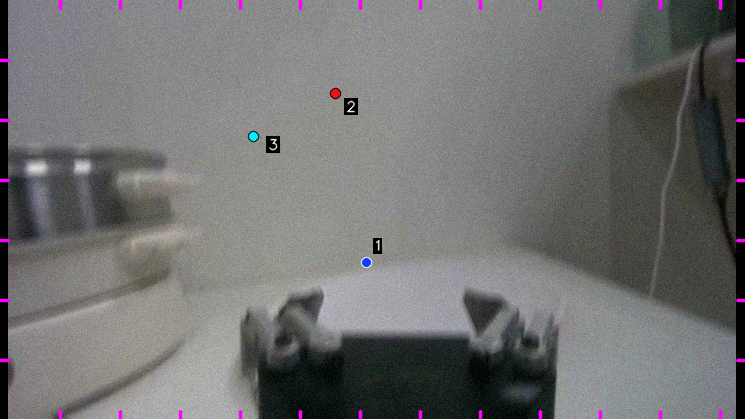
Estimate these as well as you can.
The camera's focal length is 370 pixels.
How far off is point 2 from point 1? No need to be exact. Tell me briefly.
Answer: I'd say 0.33m.
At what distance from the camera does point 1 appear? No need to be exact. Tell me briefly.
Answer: Approximately 0.73m.
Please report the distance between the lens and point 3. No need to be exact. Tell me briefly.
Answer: About 0.70m from the camera.
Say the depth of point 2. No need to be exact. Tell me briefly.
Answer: 0.70m, roughly.
